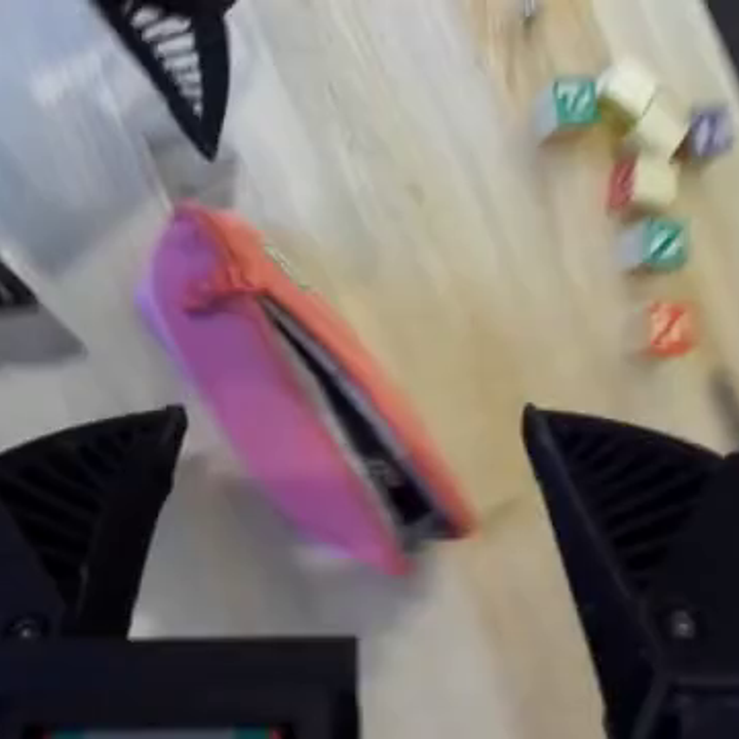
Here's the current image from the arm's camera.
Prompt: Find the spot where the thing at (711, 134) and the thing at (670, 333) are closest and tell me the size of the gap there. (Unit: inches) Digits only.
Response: 4.0

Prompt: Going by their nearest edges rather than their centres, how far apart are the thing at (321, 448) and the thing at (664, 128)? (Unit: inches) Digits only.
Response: 10.4

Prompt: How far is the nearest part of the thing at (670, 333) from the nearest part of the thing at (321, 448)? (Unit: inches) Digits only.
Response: 6.7

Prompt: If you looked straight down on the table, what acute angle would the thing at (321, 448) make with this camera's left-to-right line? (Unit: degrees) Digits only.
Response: 48

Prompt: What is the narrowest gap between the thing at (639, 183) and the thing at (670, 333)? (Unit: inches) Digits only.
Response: 2.4

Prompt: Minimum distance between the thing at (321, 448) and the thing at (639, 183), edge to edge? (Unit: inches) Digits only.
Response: 9.2

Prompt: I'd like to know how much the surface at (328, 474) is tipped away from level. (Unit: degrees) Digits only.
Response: 52

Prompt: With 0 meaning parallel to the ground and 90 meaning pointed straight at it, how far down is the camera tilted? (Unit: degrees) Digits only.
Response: 74

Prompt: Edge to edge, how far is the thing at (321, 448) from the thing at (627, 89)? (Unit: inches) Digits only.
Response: 10.5

